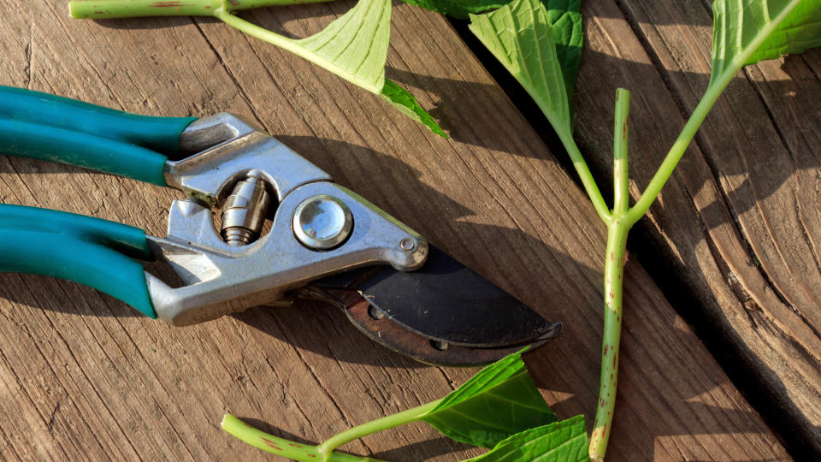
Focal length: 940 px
From this vantage point, how far off is the green leaf located at [491, 405] in centimetres? Tell me briefly. Answer: Looks like 23.0 cm.
From the camera, how far is the green stem located at [678, 148] in centimetres? Tell me briefly. Answer: 23.8 cm.
How far does the metal jaw located at [274, 250] lie from the point of view of this shot in centimetres? Tell me briefly. Answer: Somewhere near 22.4 cm.
